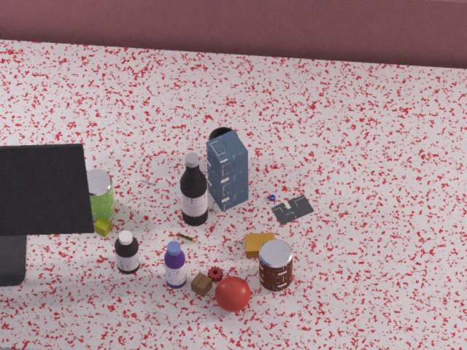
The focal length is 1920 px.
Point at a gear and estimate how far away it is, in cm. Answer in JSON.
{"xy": [215, 273], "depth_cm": 433.0}
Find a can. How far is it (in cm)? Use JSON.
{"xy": [101, 193], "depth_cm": 433.0}
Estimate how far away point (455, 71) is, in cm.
465.1
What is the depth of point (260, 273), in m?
4.281
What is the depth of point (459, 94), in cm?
461.1
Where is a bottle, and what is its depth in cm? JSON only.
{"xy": [127, 253], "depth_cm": 426.6}
